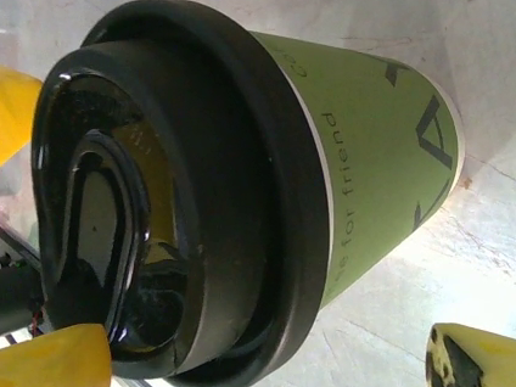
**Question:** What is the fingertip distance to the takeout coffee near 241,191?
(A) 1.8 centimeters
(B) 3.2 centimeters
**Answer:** B

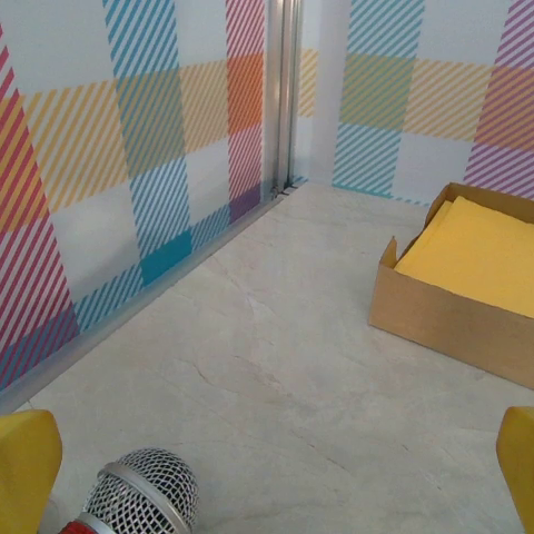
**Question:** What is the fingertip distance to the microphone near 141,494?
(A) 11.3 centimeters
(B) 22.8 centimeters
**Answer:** A

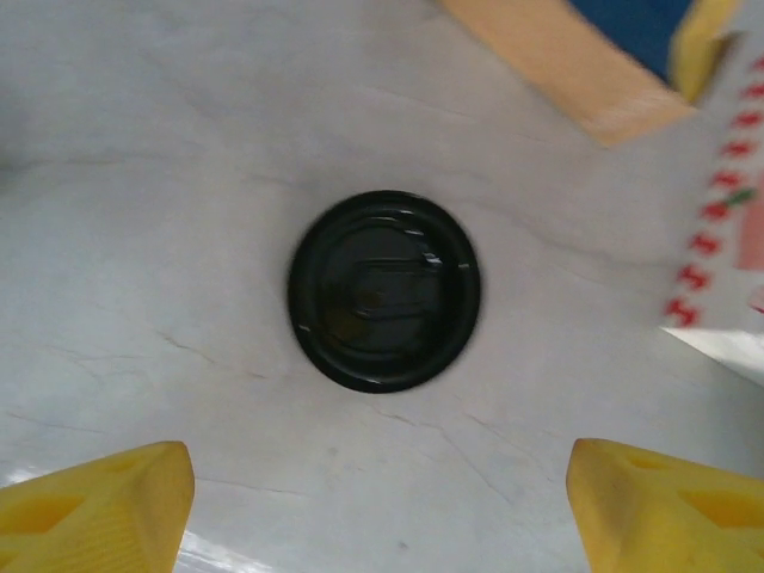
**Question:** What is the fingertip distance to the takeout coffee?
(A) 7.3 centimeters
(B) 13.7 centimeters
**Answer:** B

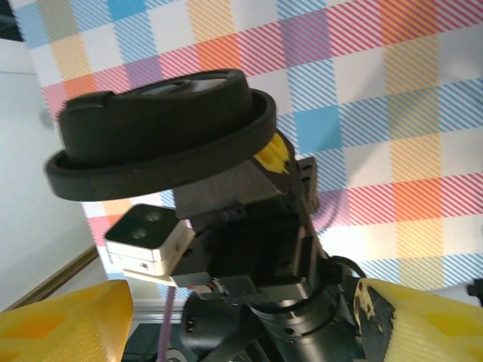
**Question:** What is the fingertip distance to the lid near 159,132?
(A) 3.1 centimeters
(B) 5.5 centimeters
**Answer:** B

